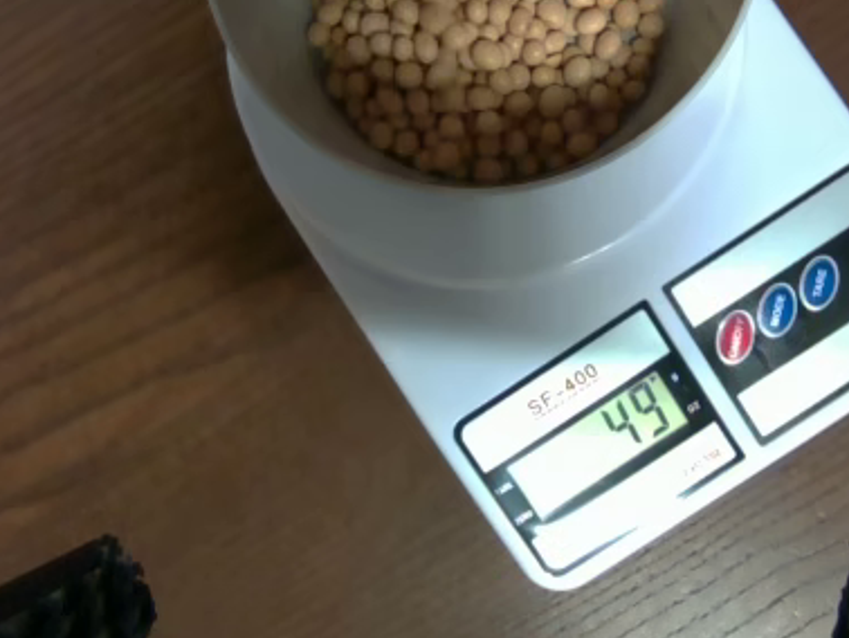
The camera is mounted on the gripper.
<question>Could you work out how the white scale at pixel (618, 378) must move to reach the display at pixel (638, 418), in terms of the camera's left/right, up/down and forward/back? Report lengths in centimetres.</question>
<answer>0.6cm to the right, then 1.2cm down, then 0.1cm forward</answer>
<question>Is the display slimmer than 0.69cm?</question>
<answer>no</answer>
